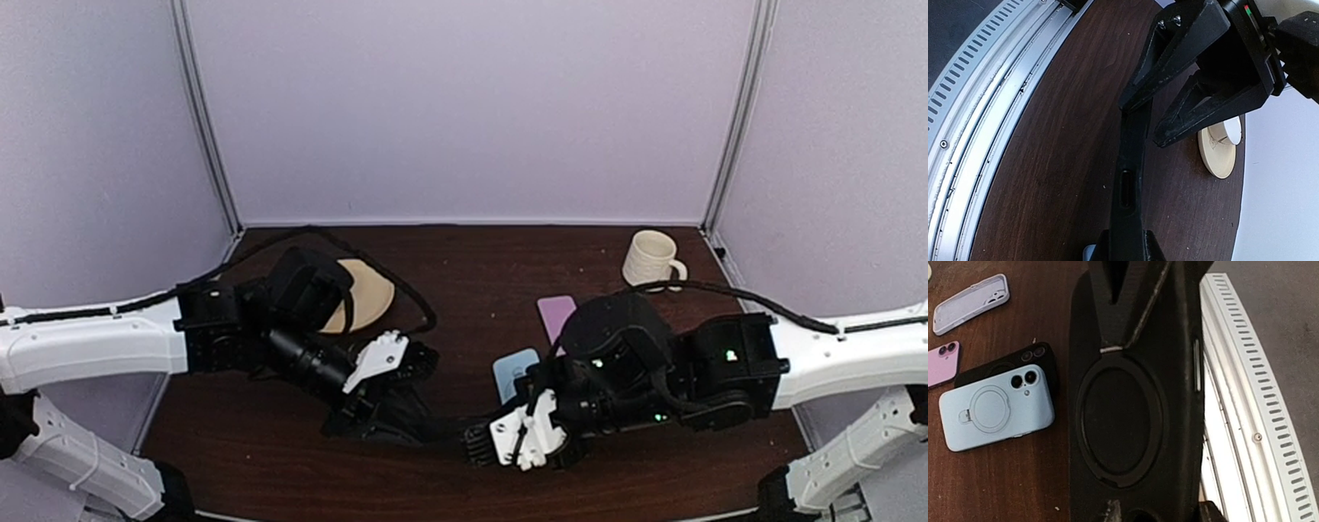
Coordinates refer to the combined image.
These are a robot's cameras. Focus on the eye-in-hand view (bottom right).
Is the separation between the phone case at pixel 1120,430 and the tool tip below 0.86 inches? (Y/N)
N
